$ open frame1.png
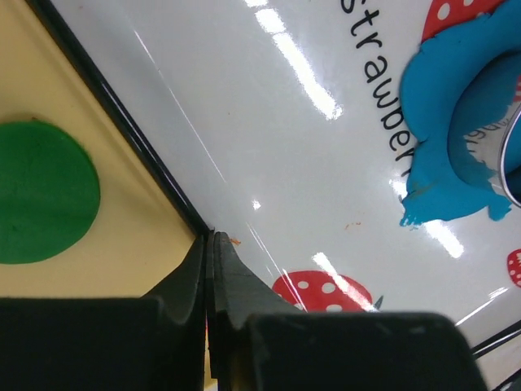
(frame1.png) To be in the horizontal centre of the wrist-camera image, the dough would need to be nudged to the right.
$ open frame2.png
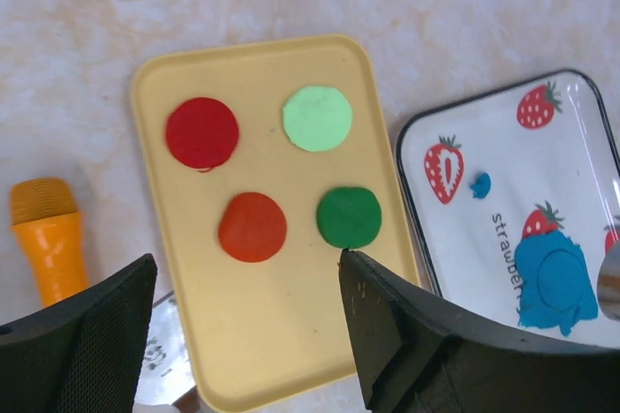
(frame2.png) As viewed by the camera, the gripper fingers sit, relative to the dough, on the left.
